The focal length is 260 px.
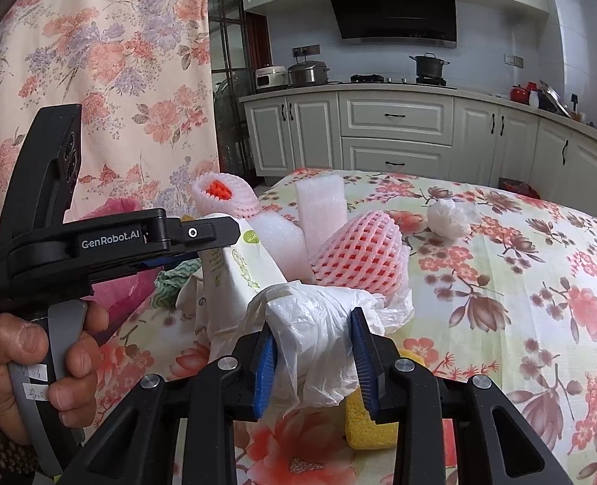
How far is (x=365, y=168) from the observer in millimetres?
1690

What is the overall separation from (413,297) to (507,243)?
0.182 metres

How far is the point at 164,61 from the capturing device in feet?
1.540

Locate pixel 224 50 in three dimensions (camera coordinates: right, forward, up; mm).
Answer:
(-647, 1687, 1621)

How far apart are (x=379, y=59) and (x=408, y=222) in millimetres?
1950

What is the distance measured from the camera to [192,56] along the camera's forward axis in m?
0.540

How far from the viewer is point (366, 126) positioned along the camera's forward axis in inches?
59.68

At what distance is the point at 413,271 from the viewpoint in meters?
0.256

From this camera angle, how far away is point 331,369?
107 mm

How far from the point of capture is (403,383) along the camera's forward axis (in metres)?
0.064

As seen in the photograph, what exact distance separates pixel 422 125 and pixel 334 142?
613 millimetres

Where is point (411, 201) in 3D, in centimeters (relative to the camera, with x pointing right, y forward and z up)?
(18.1, 38.7, 6.7)

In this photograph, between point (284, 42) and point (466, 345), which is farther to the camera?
point (284, 42)

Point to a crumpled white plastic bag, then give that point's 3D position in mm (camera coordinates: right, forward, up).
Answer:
(313, 341), at (6, 103, -41)

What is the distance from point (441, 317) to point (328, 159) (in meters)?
1.712

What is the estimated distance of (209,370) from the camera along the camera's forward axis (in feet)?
0.230

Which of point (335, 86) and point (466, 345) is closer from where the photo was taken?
point (466, 345)

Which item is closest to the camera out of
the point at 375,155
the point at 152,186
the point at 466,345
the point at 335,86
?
the point at 466,345
